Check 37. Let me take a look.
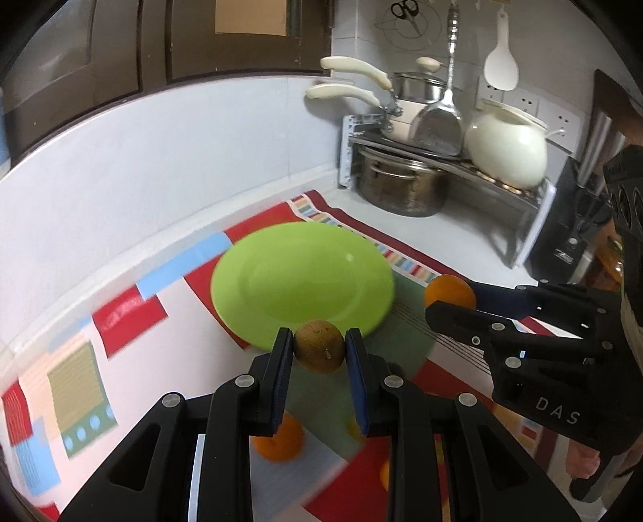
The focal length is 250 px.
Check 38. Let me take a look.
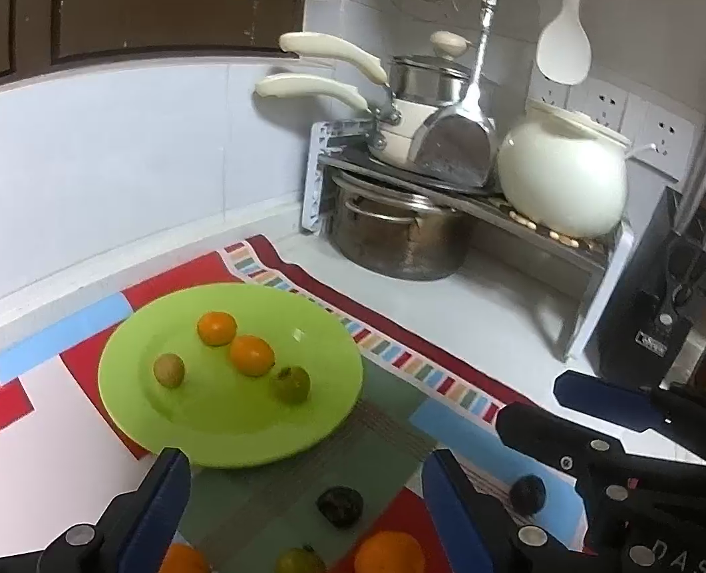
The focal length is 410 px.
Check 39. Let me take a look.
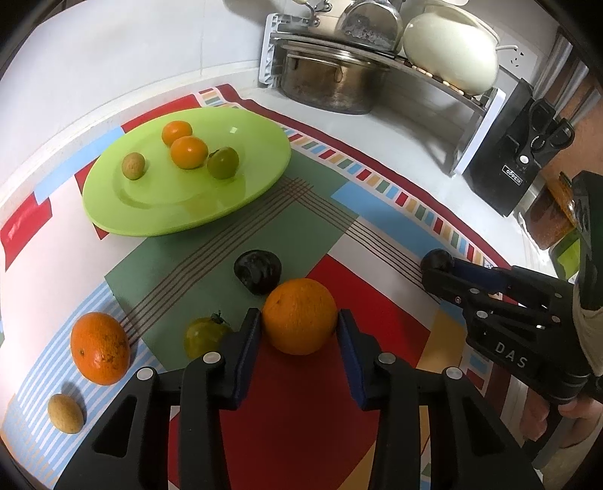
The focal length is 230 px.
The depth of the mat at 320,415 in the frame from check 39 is 0.11 m.
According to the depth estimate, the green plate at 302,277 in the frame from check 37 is 0.31 m from the camera.
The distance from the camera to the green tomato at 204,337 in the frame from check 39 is 0.10 m.
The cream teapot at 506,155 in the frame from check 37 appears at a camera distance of 0.25 m.
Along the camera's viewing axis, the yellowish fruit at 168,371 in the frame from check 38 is 0.28 m out.
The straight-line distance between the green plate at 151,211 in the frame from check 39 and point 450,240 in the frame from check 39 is 0.28 m.
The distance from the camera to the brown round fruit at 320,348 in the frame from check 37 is 0.11 m.
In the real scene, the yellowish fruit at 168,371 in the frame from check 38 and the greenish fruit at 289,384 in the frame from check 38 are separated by 0.09 m, point to point.
